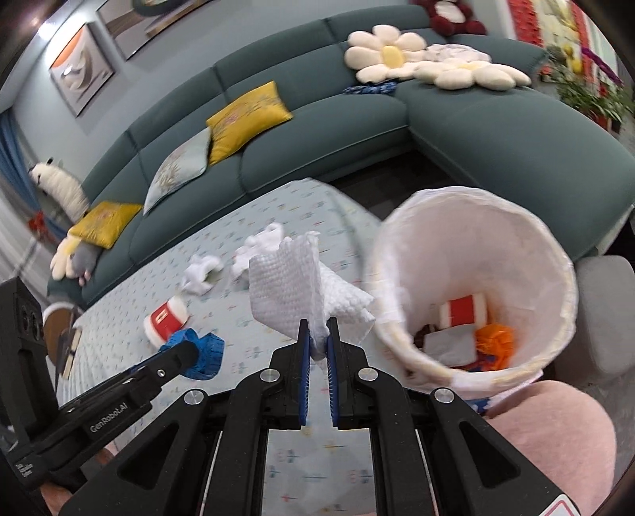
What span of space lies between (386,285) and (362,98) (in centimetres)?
94.1

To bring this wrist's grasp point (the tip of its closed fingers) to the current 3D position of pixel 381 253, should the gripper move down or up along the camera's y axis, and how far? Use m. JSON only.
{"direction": "up", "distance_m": 0.051}

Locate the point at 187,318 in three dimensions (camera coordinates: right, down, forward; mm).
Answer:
(-228, 88, 376)

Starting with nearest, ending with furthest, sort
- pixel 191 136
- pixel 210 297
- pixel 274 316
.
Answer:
1. pixel 274 316
2. pixel 210 297
3. pixel 191 136

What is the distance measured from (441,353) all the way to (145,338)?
55.4 centimetres

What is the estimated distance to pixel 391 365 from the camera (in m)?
0.225

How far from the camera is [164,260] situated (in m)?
0.549

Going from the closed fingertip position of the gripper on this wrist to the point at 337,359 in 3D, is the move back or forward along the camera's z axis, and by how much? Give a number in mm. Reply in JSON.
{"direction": "back", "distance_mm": 41}

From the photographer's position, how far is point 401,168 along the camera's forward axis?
110.9cm

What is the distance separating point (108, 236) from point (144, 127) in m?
0.731

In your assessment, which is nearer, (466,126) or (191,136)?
(466,126)

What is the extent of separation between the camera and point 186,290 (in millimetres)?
421

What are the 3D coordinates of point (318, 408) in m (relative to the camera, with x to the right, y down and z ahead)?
(-0.001, 0.145, 0.223)

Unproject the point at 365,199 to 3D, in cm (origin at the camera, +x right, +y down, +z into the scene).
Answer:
(20.9, -30.5, 106.8)

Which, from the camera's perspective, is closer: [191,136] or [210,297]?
[210,297]

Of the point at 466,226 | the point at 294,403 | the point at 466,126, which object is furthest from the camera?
the point at 466,126

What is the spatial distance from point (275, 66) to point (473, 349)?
1514mm

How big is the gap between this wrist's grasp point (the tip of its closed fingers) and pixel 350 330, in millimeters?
16

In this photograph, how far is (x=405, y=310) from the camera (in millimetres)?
365

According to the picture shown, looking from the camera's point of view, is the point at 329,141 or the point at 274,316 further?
the point at 329,141

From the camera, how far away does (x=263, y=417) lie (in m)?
0.063

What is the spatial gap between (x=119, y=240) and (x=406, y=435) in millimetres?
1535

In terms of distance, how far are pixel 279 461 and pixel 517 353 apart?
0.313 metres

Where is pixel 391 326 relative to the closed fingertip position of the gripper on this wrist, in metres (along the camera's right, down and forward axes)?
(0.065, 0.018, 0.087)

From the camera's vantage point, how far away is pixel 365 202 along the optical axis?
1.060 meters

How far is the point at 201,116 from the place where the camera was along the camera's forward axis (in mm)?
1120

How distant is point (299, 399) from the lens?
7.0 cm
